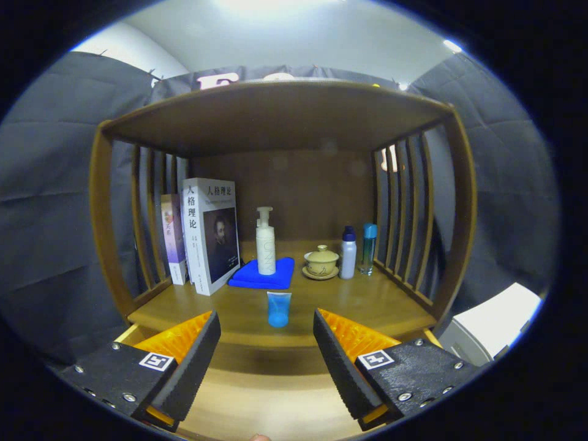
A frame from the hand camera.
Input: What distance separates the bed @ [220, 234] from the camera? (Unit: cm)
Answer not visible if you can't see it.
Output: not visible
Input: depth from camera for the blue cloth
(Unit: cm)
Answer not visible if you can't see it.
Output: The image puts the blue cloth at a depth of 40.8 cm.
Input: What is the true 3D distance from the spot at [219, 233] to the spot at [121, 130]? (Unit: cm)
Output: As the crow flies, the spot at [219, 233] to the spot at [121, 130] is 31.3 cm.
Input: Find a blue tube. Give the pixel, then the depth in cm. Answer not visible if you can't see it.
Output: [278, 309], 26.9 cm
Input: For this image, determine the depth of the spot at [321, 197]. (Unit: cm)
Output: Along the camera's viewing axis, the spot at [321, 197] is 54.3 cm out.
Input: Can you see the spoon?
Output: no
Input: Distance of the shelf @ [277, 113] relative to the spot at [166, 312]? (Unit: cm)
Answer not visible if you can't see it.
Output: Measured point to point, the spot at [166, 312] and the shelf @ [277, 113] are 43.3 cm apart.
